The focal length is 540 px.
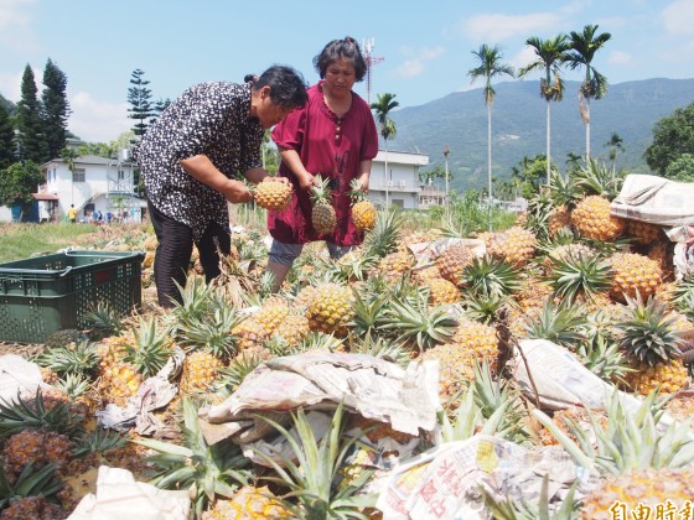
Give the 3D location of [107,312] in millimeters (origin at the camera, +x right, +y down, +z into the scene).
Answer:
(-2006, 441, 4540)

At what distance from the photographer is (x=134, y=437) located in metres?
2.93

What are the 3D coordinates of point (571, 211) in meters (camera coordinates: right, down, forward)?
(1.72, -0.37, 4.14)

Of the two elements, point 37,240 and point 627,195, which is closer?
point 627,195

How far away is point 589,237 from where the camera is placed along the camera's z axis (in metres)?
3.77

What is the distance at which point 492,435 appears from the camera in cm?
202

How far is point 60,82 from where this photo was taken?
229ft

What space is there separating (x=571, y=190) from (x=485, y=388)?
7.54 ft

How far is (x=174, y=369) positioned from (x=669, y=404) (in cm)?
270

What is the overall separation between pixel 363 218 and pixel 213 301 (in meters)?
1.72

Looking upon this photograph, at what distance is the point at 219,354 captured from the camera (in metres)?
3.28

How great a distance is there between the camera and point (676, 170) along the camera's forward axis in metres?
51.3

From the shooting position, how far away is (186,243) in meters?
4.33

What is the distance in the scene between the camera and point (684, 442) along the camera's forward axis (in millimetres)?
1714

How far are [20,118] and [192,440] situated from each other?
7540 cm

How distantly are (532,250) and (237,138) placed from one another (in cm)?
245

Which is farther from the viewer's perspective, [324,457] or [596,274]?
[596,274]

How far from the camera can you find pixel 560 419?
243 cm

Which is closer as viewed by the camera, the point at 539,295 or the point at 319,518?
the point at 319,518

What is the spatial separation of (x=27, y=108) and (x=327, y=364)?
3018 inches

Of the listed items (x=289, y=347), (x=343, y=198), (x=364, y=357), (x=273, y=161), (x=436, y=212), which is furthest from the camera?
(x=273, y=161)

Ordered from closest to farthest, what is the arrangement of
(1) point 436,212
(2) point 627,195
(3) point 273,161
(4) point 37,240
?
1. (2) point 627,195
2. (4) point 37,240
3. (1) point 436,212
4. (3) point 273,161

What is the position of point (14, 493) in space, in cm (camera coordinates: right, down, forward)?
(-140, 98, 228)
